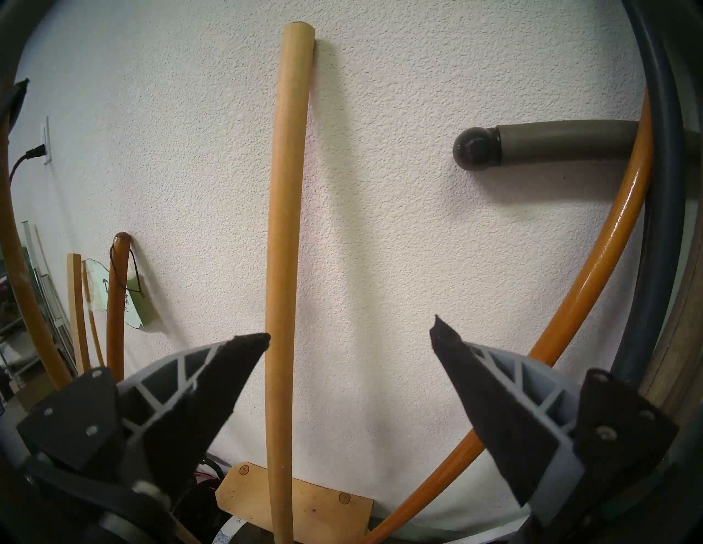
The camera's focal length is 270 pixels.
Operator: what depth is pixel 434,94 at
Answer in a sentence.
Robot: The depth of pixel 434,94 is 23.3cm.
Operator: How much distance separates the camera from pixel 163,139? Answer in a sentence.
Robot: The camera is separated from pixel 163,139 by 34.0cm.
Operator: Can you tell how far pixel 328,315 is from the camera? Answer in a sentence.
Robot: From the viewpoint of this photo, pixel 328,315 is 36.5cm away.
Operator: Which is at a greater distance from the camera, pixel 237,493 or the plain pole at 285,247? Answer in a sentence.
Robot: Ranking pixel 237,493 and the plain pole at 285,247 by depth, the farther comes out as pixel 237,493.
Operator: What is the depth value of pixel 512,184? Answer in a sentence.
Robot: The range from the camera to pixel 512,184 is 24.1cm.
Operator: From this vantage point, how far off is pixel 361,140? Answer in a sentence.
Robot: The distance between the lens and pixel 361,140 is 26.9cm.
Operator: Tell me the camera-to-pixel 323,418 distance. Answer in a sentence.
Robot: The distance between the lens and pixel 323,418 is 45.6cm.
